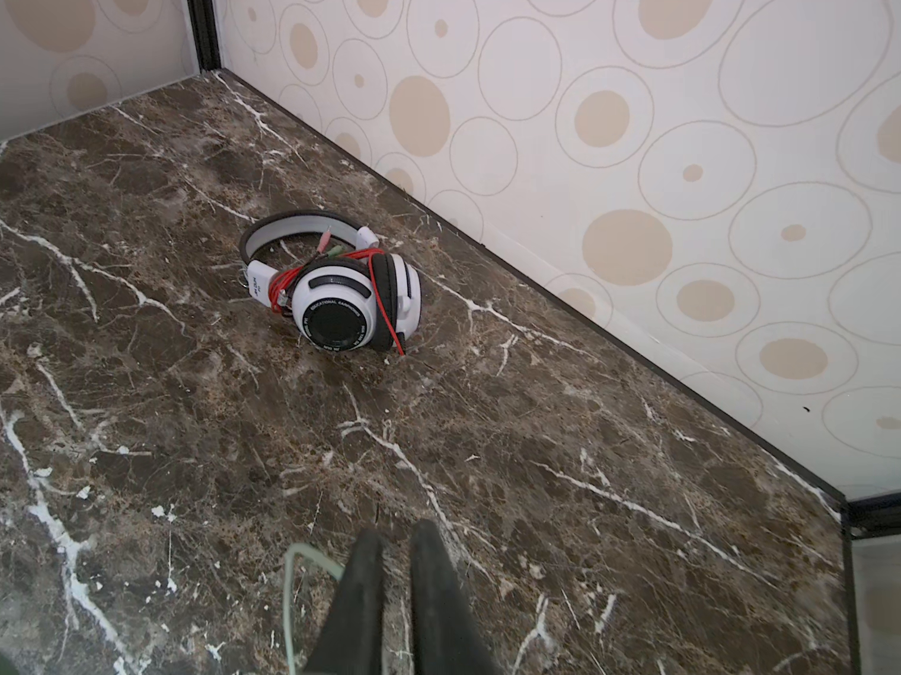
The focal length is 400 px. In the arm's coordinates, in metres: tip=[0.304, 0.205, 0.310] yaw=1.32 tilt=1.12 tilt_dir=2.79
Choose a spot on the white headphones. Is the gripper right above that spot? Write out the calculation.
White headphones: pixel (353, 302)
Where the gripper would land: (320, 608)
Error right in the image ≈ 0.004 m
Error up in the image ≈ 0.230 m
Image right, in the arm's axes = (cos(yaw), sin(yaw)) = (cos(1.32), sin(1.32)) = (0.248, 0.969)
Image up, in the arm's axes = (-sin(yaw), cos(yaw)) = (-0.969, 0.248)
Move = error right * image right + error up * image up = 0.004 * (0.248, 0.969) + 0.230 * (-0.969, 0.248) = (-0.222, 0.061) m
Target = tip + move = (0.304, 0.205) + (-0.222, 0.061) = (0.082, 0.266) m
Length of the move = sqrt((-0.222)^2 + 0.061^2) = 0.230 m
Lined up (within 0.02 m)? 0.230 >= 0.02, so no
